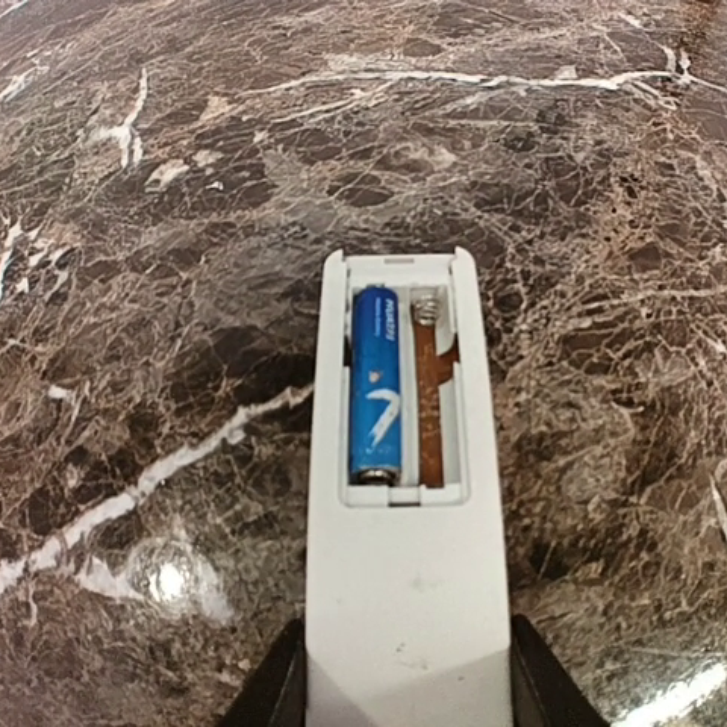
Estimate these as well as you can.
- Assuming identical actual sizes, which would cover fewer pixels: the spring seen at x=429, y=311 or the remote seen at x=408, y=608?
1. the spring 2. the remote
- 1
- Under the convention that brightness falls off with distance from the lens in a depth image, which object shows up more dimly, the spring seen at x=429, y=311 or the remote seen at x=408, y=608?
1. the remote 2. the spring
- 2
